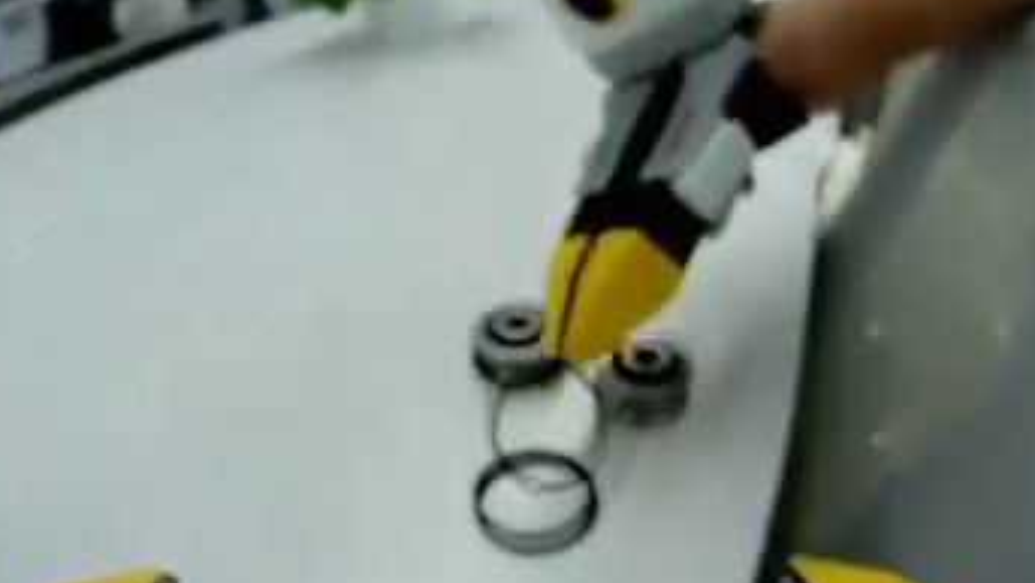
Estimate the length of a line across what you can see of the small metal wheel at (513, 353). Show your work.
Physical size ≈ 3.7 cm
Opposite edges: (496, 310), (526, 386)
Size in pixels = √((526 − 496)² + (386 − 310)²) = 82 px
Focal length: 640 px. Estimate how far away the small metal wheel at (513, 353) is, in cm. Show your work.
Distance = focal length × physical size / size in pixels = 640 × 3.7 / 82 = 28.9 cm
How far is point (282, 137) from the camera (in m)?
0.607
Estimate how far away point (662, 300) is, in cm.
20.8
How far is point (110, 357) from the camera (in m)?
0.322
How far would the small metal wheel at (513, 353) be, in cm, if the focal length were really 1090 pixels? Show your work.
Distance = focal length × physical size / size in pixels = 1090 × 3.7 / 82 = 49.2 cm
